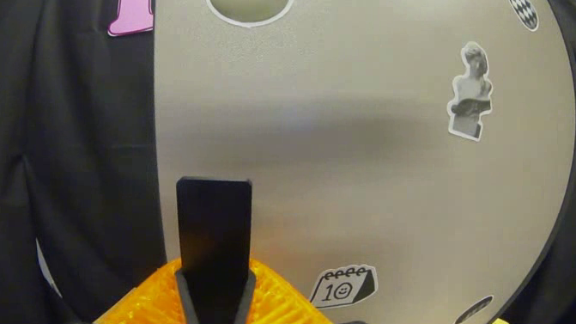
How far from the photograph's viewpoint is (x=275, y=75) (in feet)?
0.416

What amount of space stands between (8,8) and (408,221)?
52.8 cm

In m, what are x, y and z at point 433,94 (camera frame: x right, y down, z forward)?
(0.082, -0.038, 0.130)

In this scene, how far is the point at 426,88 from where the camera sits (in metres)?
0.130

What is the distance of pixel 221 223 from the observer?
10.4 centimetres

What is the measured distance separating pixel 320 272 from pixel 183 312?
0.089 meters

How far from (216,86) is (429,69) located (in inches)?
4.51

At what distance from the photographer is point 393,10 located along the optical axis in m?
0.121

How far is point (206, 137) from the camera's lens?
13.2 cm

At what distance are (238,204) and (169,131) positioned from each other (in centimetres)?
6.2

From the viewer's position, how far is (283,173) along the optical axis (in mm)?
137

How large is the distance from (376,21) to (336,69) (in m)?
0.039

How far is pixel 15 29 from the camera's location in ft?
0.648

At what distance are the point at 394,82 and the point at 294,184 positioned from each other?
0.078 meters

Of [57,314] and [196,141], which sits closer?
[196,141]

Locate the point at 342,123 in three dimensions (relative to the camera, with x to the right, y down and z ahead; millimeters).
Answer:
(27, -21, 132)

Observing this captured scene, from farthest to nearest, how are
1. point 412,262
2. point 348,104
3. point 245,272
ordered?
point 412,262
point 348,104
point 245,272

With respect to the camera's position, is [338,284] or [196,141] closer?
[196,141]

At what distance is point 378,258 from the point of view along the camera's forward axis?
0.149 metres

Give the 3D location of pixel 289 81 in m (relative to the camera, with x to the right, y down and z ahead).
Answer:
(0.002, -0.043, 0.127)

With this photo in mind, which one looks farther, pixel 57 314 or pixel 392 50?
pixel 57 314

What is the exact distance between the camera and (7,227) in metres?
0.218

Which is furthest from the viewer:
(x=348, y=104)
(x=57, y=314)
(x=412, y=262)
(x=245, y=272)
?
(x=57, y=314)
